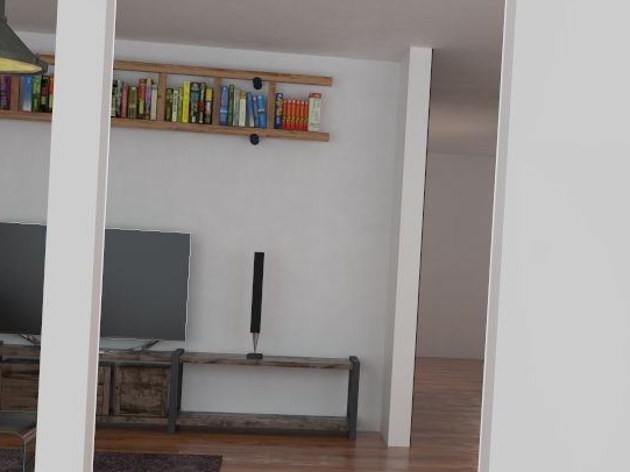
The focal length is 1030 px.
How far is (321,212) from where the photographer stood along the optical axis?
6.98 meters

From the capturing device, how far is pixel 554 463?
199 cm

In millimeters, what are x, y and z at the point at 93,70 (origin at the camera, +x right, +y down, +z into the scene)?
(-406, -306, 1975)

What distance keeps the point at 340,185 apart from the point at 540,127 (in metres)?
4.99

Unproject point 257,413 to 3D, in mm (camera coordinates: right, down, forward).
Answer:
(-379, 1190, 6935)

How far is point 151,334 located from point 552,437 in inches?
196

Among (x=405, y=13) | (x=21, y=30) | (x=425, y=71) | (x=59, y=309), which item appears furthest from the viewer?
(x=21, y=30)

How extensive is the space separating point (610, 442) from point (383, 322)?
4.98 meters

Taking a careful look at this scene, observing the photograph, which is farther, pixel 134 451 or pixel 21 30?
pixel 21 30

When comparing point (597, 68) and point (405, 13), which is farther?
point (405, 13)

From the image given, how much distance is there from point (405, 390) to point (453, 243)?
6339mm

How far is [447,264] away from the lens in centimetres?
1259

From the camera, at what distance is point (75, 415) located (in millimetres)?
1963

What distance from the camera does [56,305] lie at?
1966 mm

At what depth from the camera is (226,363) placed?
659cm

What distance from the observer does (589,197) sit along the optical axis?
2.00m

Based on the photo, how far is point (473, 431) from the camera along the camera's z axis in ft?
23.3

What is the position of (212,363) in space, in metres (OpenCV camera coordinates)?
(-0.64, 0.81, 6.59)

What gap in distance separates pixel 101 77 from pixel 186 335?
507cm

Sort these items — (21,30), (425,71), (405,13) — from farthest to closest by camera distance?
(21,30) → (425,71) → (405,13)

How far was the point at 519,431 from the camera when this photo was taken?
1.99m

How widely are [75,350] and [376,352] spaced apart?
5.11 m
